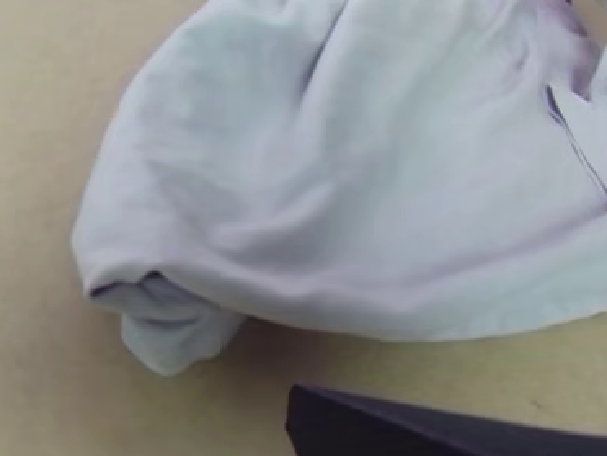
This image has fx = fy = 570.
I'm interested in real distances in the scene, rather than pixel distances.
the point at [552, 375] to the point at [247, 146] straight line ... 7.2 inches.
the point at [552, 375] camera range ... 9.6 inches.
range to the point at [115, 399] ... 7.1 inches.
nearest to cam (the point at [584, 92]|the point at [79, 31]) ... The point at [79, 31].
3D dist the point at [203, 442] to the point at [79, 31] ... 10.1 inches.
